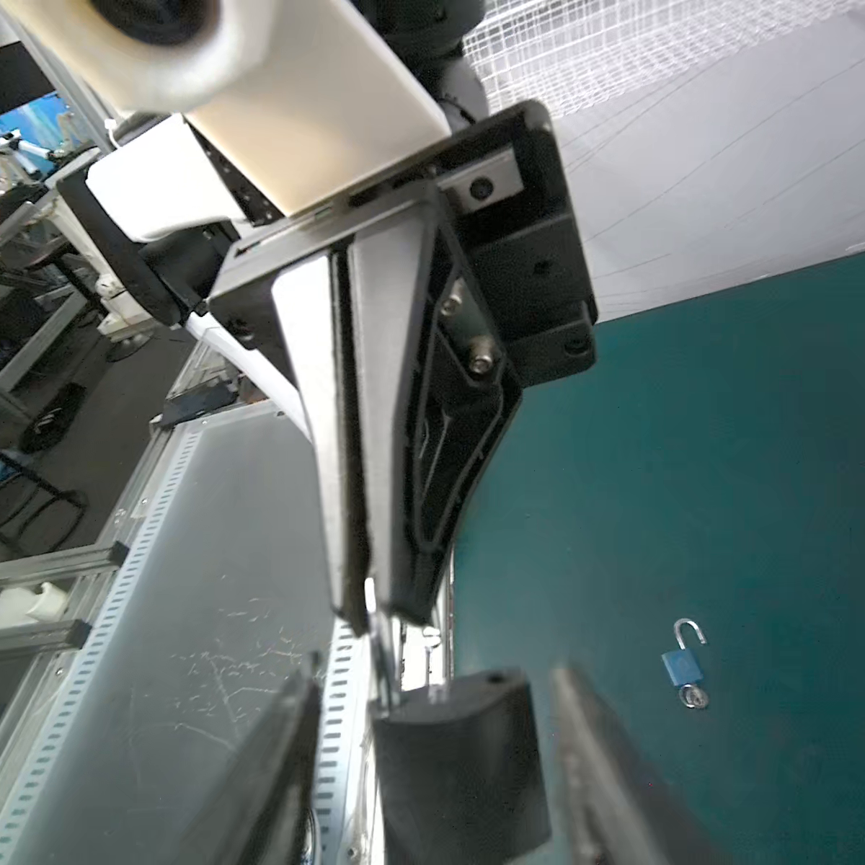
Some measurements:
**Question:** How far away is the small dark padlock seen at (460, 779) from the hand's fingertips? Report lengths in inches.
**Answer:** 0.6

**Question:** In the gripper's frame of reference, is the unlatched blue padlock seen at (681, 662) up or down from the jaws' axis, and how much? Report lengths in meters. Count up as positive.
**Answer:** -0.270

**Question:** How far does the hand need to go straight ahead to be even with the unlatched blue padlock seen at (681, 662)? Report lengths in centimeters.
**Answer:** 21.6

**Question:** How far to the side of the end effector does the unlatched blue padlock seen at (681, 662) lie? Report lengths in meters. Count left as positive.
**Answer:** -0.209

